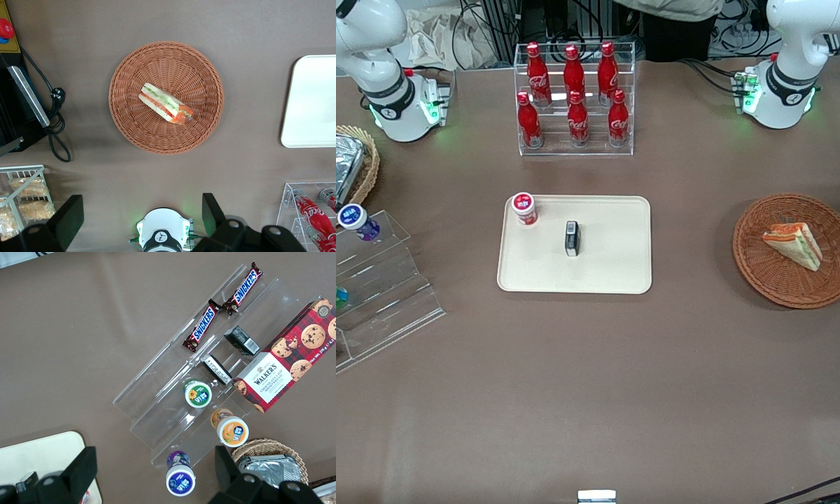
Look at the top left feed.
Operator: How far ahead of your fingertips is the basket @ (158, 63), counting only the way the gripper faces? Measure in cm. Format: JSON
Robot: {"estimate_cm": 39.9}
